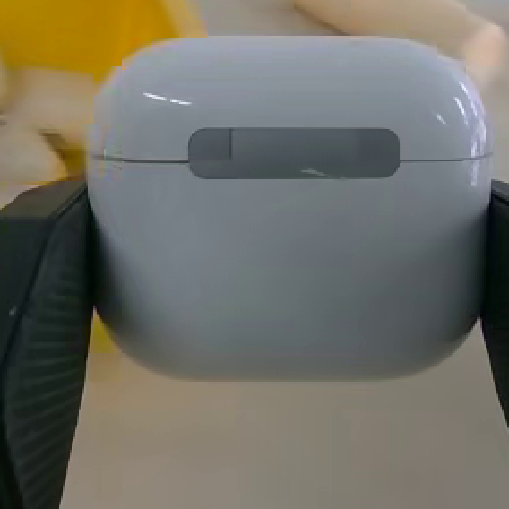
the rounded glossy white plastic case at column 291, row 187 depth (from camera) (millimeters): 87
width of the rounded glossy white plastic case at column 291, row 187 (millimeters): 49
